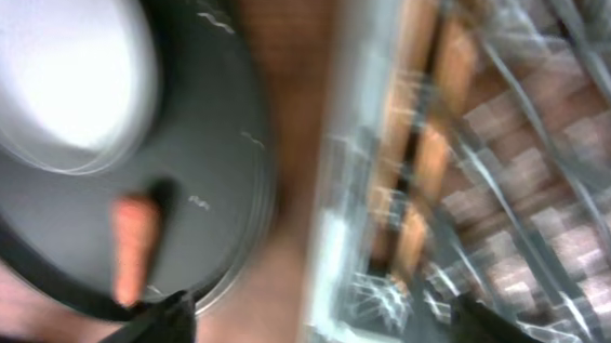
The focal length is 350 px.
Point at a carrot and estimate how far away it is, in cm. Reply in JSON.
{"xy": [136, 211], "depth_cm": 28.2}
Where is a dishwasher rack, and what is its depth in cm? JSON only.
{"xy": [544, 224], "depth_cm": 22.6}
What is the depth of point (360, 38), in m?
0.23
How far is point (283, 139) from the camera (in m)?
0.26
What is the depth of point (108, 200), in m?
0.32
